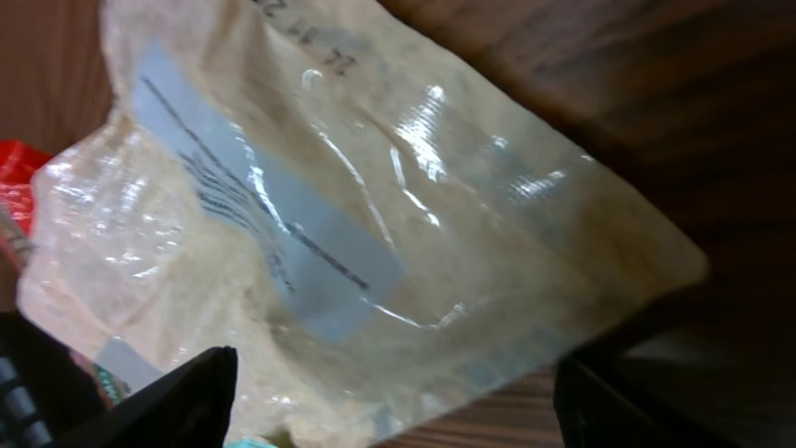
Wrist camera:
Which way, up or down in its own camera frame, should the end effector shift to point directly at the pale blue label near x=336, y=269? up
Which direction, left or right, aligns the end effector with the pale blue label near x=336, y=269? left
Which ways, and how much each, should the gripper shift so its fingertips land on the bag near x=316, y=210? left by 1.6 cm, then up by 3.9 cm, then forward by 0.5 cm
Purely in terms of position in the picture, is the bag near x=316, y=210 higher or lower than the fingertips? higher
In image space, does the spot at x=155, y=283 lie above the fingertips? yes
